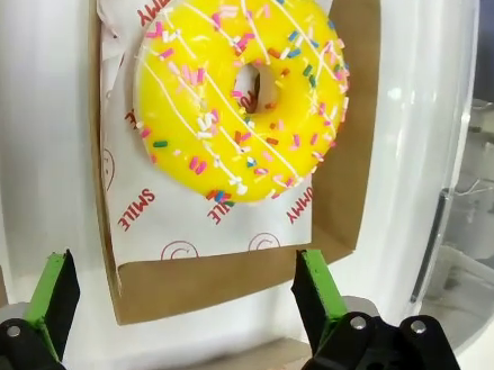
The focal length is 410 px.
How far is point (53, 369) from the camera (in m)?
0.069
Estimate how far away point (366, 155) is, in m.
0.189
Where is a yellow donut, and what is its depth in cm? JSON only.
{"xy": [237, 19], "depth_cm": 14.3}
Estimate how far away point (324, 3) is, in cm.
18.7
